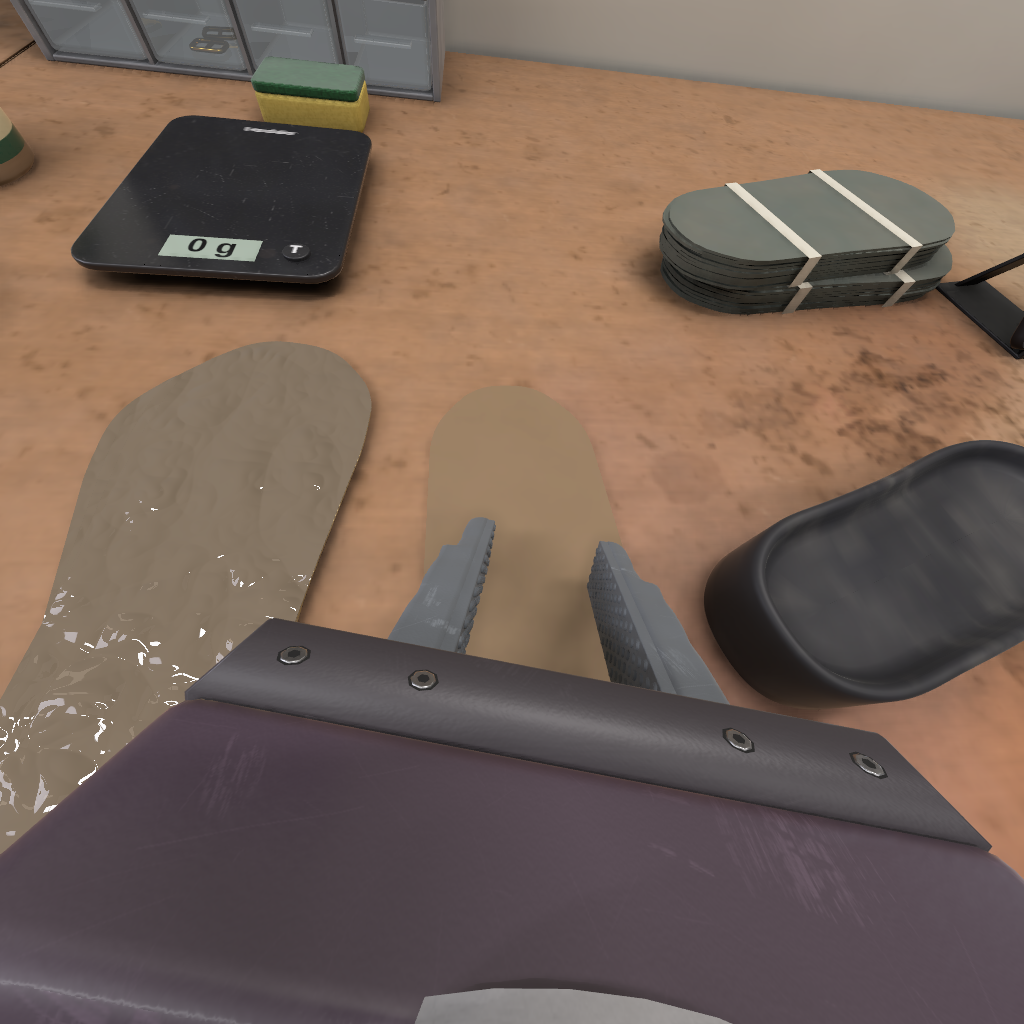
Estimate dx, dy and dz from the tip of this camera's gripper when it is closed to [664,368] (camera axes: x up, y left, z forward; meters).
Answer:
(0.121, -0.095, 0.109)

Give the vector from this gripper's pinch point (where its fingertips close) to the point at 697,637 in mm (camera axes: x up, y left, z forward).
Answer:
(-43, -78, 19)

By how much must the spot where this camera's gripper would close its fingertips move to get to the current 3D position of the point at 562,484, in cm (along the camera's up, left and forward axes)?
(3.5, -1.5, 5.2)

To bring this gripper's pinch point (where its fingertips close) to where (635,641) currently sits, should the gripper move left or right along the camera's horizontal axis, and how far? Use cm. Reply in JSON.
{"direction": "right", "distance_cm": 2.0}

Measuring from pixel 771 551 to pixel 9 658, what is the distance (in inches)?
12.99

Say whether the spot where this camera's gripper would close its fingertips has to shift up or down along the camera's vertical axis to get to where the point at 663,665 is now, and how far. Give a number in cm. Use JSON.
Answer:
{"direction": "down", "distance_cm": 1.8}

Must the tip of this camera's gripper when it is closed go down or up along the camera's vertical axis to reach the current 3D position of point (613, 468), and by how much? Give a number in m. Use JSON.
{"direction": "up", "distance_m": 0.045}

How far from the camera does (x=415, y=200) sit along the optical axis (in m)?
0.367

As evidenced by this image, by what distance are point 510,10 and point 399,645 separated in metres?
0.807

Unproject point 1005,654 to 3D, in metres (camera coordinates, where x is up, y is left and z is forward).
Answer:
(-0.074, -0.256, 0.215)

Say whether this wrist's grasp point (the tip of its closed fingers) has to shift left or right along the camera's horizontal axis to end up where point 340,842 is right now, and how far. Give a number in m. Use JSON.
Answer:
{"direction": "left", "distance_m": 0.030}

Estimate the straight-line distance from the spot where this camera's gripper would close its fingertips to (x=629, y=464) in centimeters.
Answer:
10.0

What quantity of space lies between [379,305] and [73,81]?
17.90 inches

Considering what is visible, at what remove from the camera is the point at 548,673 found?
0.072 m

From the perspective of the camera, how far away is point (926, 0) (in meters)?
0.538

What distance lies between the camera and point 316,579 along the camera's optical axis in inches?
7.85

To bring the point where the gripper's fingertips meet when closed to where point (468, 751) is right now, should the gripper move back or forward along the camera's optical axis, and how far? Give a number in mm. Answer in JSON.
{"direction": "back", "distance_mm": 130}

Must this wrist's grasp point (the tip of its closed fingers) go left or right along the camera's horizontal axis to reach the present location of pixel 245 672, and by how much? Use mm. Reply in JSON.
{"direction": "left", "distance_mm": 52}

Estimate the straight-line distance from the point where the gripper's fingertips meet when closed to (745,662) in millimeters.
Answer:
104

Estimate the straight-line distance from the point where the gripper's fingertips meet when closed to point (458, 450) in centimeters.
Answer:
9.0
